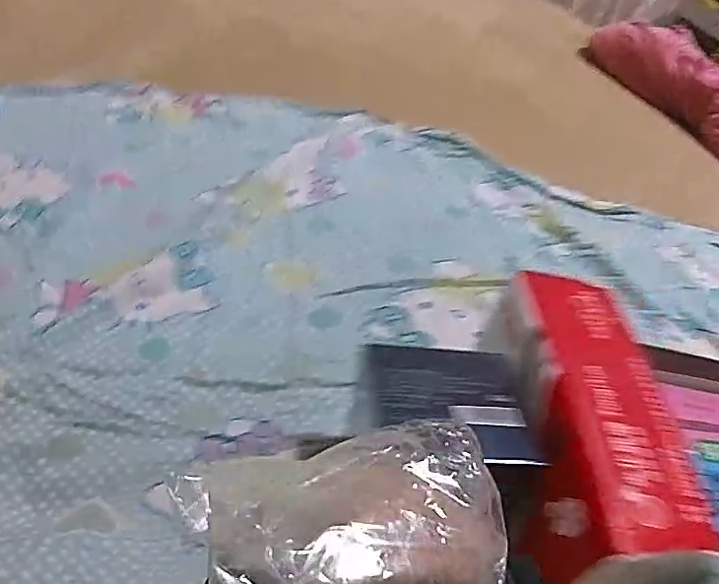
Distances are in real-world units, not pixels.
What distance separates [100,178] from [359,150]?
0.231 metres

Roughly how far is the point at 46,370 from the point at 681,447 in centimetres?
31.9

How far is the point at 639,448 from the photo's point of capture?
238mm

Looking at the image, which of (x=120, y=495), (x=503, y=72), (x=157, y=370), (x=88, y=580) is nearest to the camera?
(x=88, y=580)

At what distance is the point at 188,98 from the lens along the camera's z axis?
548 mm

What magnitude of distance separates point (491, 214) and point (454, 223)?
49 millimetres

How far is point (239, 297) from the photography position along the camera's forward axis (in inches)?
14.65

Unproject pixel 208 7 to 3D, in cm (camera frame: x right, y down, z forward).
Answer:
(-21.5, -42.1, 79.1)

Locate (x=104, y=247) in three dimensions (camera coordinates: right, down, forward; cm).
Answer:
(-16.6, -3.4, 37.3)

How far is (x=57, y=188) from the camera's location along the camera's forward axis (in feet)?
1.347

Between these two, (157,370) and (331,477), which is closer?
(331,477)

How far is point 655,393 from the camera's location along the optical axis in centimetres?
27.2

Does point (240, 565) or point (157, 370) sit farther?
point (157, 370)

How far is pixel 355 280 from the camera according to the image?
0.415 metres

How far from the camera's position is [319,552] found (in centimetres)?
9.2

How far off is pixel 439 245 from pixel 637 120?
684 mm

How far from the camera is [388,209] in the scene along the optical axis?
493 millimetres

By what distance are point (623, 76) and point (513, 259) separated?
0.847m

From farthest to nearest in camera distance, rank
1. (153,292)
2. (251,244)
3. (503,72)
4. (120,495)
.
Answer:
1. (503,72)
2. (251,244)
3. (153,292)
4. (120,495)

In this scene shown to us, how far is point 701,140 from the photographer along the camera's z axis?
100.3cm

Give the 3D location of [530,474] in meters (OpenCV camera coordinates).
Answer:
(0.074, 0.077, 0.246)

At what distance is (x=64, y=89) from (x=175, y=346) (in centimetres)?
35.1

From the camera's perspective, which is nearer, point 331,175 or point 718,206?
point 331,175
